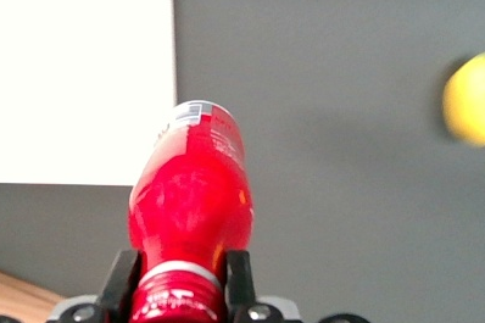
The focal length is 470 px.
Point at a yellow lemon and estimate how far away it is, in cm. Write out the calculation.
Pixel: (484, 96)
Endpoints: (483, 53), (483, 145)
Span in the image = 145 - 53 = 92 px
True span: about 8.8 cm
Distance from the camera = focal length * true span / span in the image = 470 * 8.8 / 92 = 45.0 cm
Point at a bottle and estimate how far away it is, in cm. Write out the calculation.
Pixel: (191, 202)
Endpoints: (134, 246), (246, 248)
Span in the image = sqrt((246 - 134)^2 + (248 - 246)^2) = 112 px
True span: about 3.9 cm
Distance from the camera = focal length * true span / span in the image = 470 * 3.9 / 112 = 16.4 cm
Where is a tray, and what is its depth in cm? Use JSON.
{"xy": [23, 34], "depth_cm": 47.0}
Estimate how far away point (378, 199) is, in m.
0.493
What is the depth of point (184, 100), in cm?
47.8
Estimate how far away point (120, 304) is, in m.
0.124
